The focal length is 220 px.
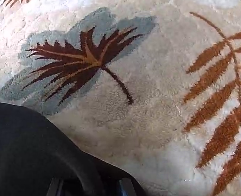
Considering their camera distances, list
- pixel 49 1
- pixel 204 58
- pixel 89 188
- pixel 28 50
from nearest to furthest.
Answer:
pixel 89 188 → pixel 204 58 → pixel 28 50 → pixel 49 1

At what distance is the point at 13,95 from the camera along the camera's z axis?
200mm

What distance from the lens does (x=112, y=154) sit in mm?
143

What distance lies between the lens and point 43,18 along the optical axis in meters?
0.252

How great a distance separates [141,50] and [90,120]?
0.237 ft

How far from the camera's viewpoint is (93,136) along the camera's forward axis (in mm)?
153

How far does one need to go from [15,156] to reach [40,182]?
0.028 m

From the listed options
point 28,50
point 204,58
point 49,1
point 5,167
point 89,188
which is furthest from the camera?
point 49,1

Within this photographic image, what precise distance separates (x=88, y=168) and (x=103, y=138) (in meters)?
0.038

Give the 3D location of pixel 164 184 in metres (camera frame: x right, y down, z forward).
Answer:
(0.028, 0.052, 0.124)

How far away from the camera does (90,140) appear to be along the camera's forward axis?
0.152 metres

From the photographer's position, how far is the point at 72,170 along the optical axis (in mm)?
117

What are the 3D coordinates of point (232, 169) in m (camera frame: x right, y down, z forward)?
(0.071, 0.041, 0.117)

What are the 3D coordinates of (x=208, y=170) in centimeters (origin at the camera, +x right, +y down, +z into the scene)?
(5.6, 4.2, 12.1)

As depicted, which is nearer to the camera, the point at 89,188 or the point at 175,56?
the point at 89,188

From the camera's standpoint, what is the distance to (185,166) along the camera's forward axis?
0.413 feet

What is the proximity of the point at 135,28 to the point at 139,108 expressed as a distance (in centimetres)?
8.2

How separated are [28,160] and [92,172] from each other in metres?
0.048

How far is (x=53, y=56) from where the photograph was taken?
0.209 metres

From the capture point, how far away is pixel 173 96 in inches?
5.99

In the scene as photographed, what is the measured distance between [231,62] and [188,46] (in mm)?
38

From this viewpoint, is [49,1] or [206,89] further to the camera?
[49,1]

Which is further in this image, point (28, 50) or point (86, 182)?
point (28, 50)
